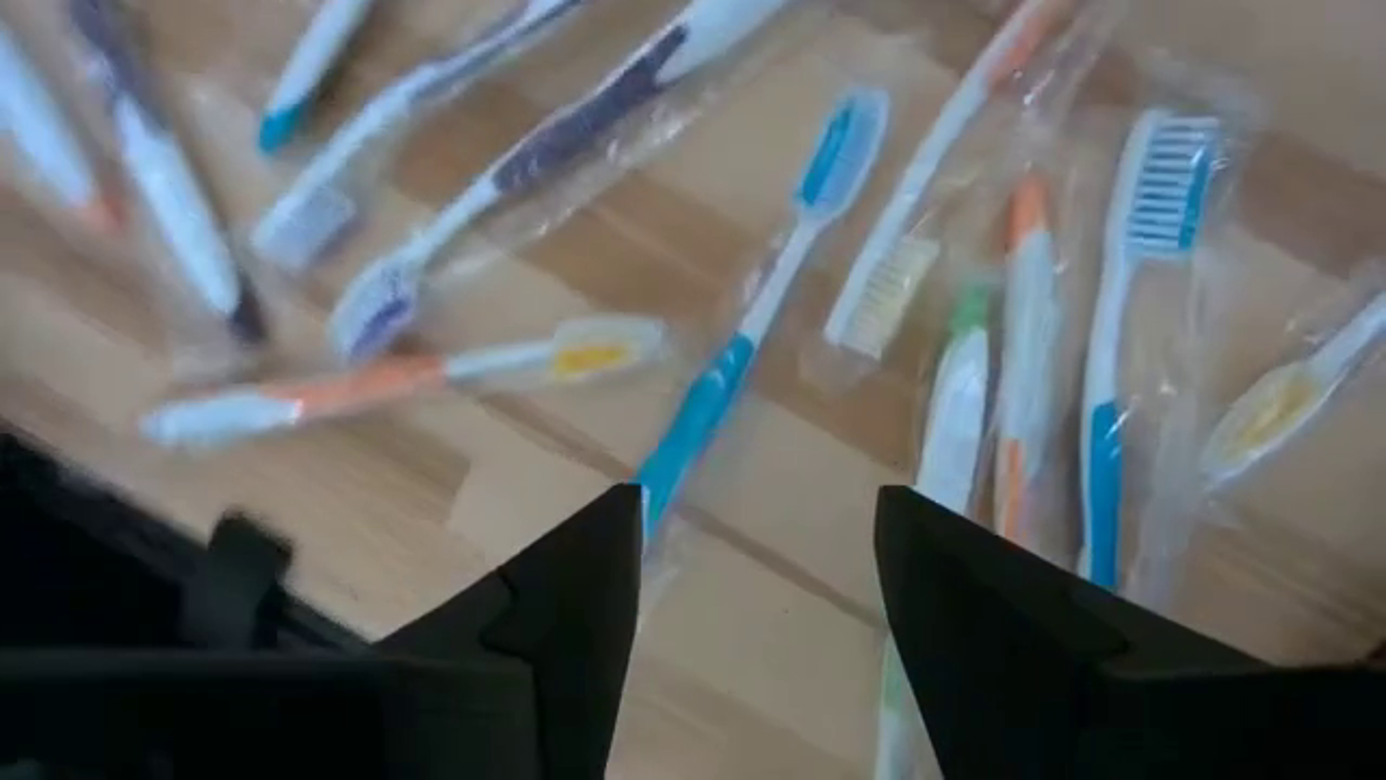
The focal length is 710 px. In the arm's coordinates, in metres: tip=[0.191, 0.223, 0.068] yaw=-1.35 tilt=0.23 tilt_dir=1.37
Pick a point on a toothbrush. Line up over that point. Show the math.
Toothbrush: pixel (377, 306)
Spot straight below the gripper: (797, 387)
Gap right in the image: about -0.115 m
Gap up in the image: about 0.019 m
Image right, in the arm's axes = (cos(yaw), sin(yaw)) = (cos(-1.35), sin(-1.35)) = (0.219, -0.976)
Image up, in the arm's axes = (-sin(yaw), cos(yaw)) = (0.976, 0.219)
Move = gap right * image right + gap up * image up = -0.115 * (0.219, -0.976) + 0.019 * (0.976, 0.219) = (-0.007, 0.116) m
New position = tip + move = (0.191, 0.223) + (-0.007, 0.116) = (0.184, 0.339) m
Distance to move = sqrt((-0.007)^2 + 0.116^2) = 0.116 m
Already lined up (within 0.02 m)? 0.116 >= 0.02, so no
